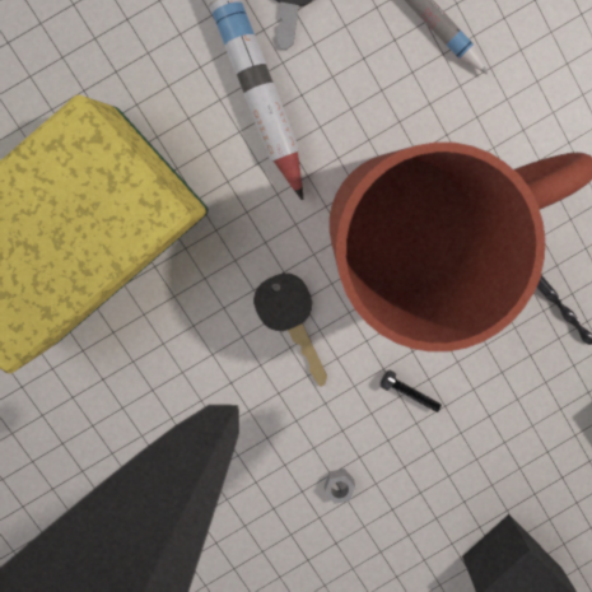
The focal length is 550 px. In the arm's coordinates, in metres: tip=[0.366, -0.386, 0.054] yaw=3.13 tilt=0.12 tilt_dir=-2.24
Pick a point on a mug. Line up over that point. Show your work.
Mug: pixel (446, 239)
Going straight down, the gripper lands at: (373, 310)
Offset right in the image: about 0.033 m
Offset up in the image: about 0.034 m
Image right, in the arm's axes = (cos(yaw), sin(yaw)) = (cos(3.13), sin(3.13)) = (-1.000, 0.012)
Image up, in the arm's axes = (-sin(yaw), cos(yaw)) = (-0.012, -1.000)
Move = offset right * image right + offset up * image up = 0.033 * (-1.000, 0.012) + 0.034 * (-0.012, -1.000) = (-0.033, -0.034) m
New position = tip + move = (0.366, -0.386) + (-0.033, -0.034) = (0.333, -0.420) m
Length of the move = sqrt((-0.033)^2 + (-0.034)^2) = 0.047 m
Lined up already (within 0.02 m)? 0.047 >= 0.02, so no
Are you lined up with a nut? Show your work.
Nut: pixel (343, 493)
Going straight down, the gripper lands at: (373, 310)
Offset right in the image: about -0.013 m
Offset up in the image: about -0.089 m
Image right, in the arm's axes = (cos(yaw), sin(yaw)) = (cos(3.13), sin(3.13)) = (-1.000, 0.012)
Image up, in the arm's axes = (-sin(yaw), cos(yaw)) = (-0.012, -1.000)
Move = offset right * image right + offset up * image up = -0.013 * (-1.000, 0.012) + (-0.089) * (-0.012, -1.000) = (0.014, 0.089) m
New position = tip + move = (0.366, -0.386) + (0.014, 0.089) = (0.380, -0.297) m
Length of the move = sqrt(0.014^2 + 0.089^2) = 0.090 m
Lined up (within 0.02 m)? 0.090 >= 0.02, so no
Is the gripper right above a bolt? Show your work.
Bolt: pixel (408, 391)
Going straight down, the gripper lands at: (373, 310)
Offset right in the image: about 0.016 m
Offset up in the image: about -0.037 m
Image right, in the arm's axes = (cos(yaw), sin(yaw)) = (cos(3.13), sin(3.13)) = (-1.000, 0.012)
Image up, in the arm's axes = (-sin(yaw), cos(yaw)) = (-0.012, -1.000)
Move = offset right * image right + offset up * image up = 0.016 * (-1.000, 0.012) + (-0.037) * (-0.012, -1.000) = (-0.016, 0.037) m
New position = tip + move = (0.366, -0.386) + (-0.016, 0.037) = (0.350, -0.349) m
Length of the move = sqrt((-0.016)^2 + 0.037^2) = 0.040 m
Lined up (within 0.02 m)? 0.040 >= 0.02, so no
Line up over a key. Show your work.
Key: pixel (289, 315)
Going straight down, the gripper lands at: (373, 310)
Offset right in the image: about -0.039 m
Offset up in the image: about -0.001 m
Image right, in the arm's axes = (cos(yaw), sin(yaw)) = (cos(3.13), sin(3.13)) = (-1.000, 0.012)
Image up, in the arm's axes = (-sin(yaw), cos(yaw)) = (-0.012, -1.000)
Move = offset right * image right + offset up * image up = -0.039 * (-1.000, 0.012) + (-0.001) * (-0.012, -1.000) = (0.039, 0.001) m
New position = tip + move = (0.366, -0.386) + (0.039, 0.001) = (0.405, -0.385) m
Length of the move = sqrt(0.039^2 + 0.001^2) = 0.039 m
Lined up already (within 0.02 m)? 0.039 >= 0.02, so no
